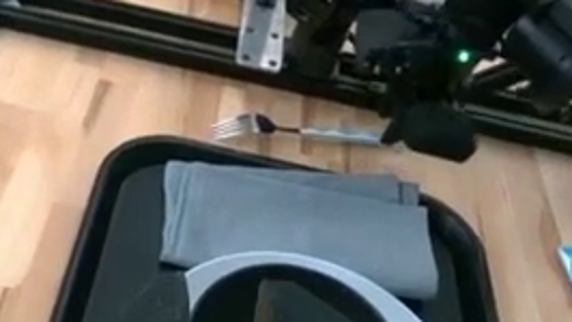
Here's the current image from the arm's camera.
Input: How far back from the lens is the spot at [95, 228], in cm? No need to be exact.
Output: 56 centimeters
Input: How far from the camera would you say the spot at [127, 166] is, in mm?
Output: 629 millimeters
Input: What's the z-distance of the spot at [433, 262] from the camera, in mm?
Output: 639 millimeters
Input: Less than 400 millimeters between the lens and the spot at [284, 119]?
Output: nope
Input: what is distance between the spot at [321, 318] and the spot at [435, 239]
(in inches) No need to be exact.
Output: 24 inches
